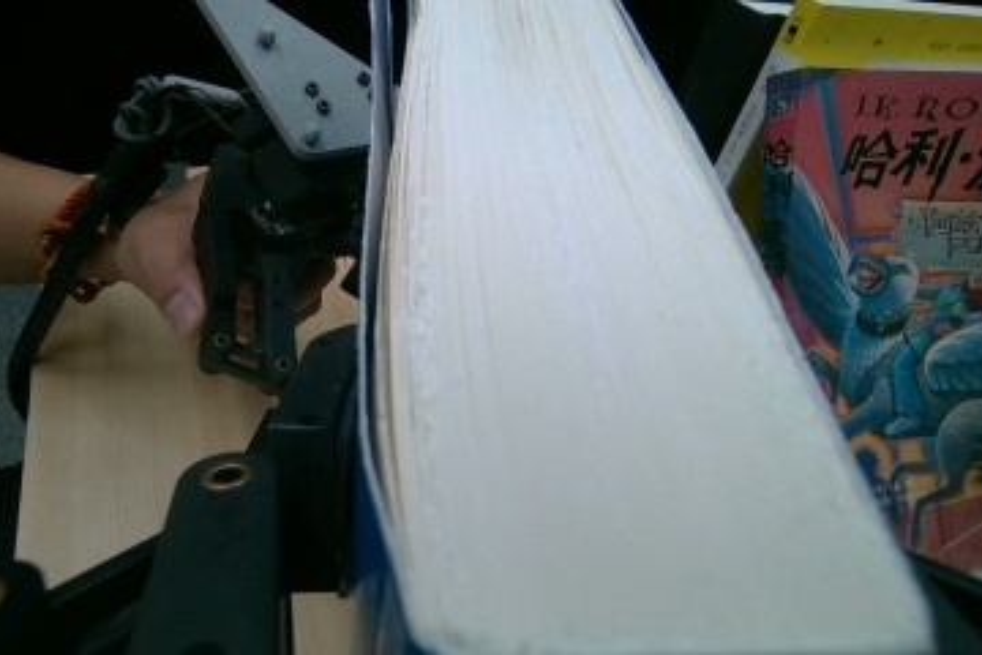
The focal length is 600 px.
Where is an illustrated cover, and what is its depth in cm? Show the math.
Pixel: (882, 227)
Edge pixels: (881, 72), (881, 500)
Apparent size = 500 - 72 = 428 px
Real size ≈ 19.6 cm
Depth = focal length · real size / apparent size = 600 · 19.6 / 428 = 27.5 cm
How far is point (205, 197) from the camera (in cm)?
22.1
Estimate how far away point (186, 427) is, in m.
0.31
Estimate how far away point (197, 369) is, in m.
0.34
